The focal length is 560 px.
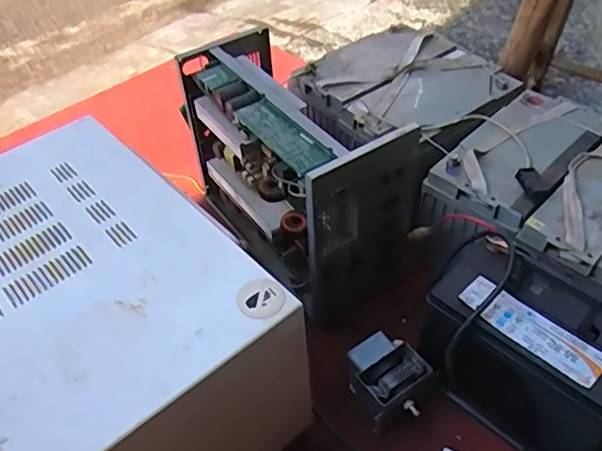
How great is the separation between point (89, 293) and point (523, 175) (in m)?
0.615

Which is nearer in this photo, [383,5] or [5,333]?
[5,333]

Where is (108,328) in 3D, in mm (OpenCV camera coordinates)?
(-204, 108, 591)

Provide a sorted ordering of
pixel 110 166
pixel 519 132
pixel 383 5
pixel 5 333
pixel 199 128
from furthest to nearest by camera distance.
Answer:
1. pixel 383 5
2. pixel 199 128
3. pixel 519 132
4. pixel 110 166
5. pixel 5 333

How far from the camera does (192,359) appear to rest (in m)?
0.565

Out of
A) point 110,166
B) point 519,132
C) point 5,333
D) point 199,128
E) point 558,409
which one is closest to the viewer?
point 5,333

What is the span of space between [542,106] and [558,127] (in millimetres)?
61

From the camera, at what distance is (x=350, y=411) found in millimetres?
817

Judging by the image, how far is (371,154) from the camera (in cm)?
73.9

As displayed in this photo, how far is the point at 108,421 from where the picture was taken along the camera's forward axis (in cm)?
52.0

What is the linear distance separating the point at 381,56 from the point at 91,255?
0.694 meters

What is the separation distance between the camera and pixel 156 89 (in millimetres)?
1461

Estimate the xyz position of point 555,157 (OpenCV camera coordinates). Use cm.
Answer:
(39.9, -10.7, 87.8)

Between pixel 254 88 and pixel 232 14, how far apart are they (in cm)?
110.1

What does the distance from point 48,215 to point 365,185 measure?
42.2cm

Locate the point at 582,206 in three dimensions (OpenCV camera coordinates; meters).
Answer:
(0.403, -0.027, 0.800)

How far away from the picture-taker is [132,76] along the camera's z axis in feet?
5.129

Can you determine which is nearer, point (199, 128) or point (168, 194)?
point (168, 194)

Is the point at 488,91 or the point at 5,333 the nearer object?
the point at 5,333

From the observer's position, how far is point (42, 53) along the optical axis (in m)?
1.745

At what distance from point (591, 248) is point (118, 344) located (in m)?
0.611

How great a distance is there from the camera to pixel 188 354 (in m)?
0.568

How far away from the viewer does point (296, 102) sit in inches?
33.38
